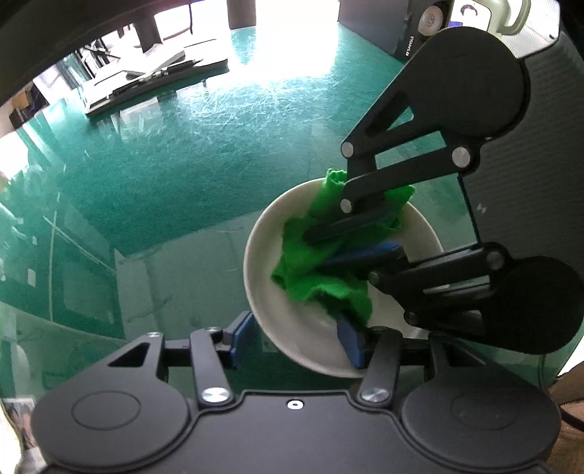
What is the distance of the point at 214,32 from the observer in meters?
0.337

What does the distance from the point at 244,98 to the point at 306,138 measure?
96mm

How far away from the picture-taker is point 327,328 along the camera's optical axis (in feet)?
0.483

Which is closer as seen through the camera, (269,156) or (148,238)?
(148,238)

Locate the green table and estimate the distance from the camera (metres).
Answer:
(218, 164), 0.225 metres

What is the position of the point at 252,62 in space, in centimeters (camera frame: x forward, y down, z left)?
(30.6, -26.3, 6.1)

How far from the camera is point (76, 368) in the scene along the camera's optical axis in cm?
14.6

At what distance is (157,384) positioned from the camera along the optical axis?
0.060 metres

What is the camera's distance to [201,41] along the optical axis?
32.0 cm

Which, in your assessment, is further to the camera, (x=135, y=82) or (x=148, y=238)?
(x=135, y=82)

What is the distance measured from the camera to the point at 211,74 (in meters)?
0.293

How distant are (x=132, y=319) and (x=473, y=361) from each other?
0.203 metres

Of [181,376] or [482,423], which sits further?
[181,376]

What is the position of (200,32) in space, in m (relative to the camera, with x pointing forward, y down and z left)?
(0.341, -0.389, 0.170)

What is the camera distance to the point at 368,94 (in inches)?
11.11

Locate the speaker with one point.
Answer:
[427, 22]

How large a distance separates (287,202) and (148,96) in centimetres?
27.9

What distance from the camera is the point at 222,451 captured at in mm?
44

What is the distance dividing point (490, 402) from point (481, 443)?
1.6 cm
